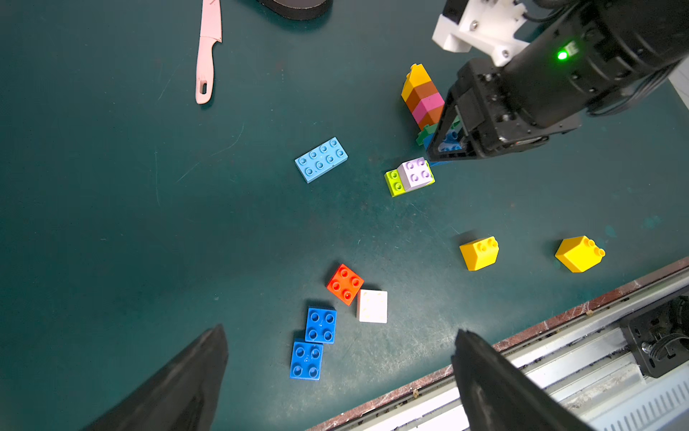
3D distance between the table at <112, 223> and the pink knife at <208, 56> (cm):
23.3
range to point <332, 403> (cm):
25.8
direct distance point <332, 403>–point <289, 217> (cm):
19.7
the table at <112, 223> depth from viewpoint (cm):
27.1
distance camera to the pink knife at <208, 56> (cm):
33.1
